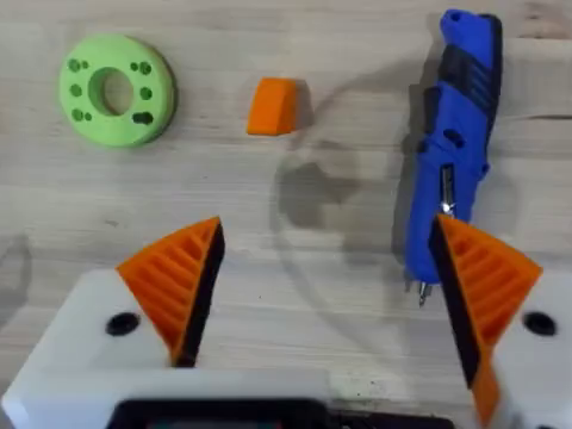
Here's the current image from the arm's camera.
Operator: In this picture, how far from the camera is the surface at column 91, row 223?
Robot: It's about 40.7 centimeters away.
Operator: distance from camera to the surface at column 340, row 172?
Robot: It's about 36.2 centimeters away.
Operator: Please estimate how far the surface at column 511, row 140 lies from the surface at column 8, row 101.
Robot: roughly 42.4 centimeters
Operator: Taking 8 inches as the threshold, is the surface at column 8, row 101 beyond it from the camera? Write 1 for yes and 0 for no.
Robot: 1
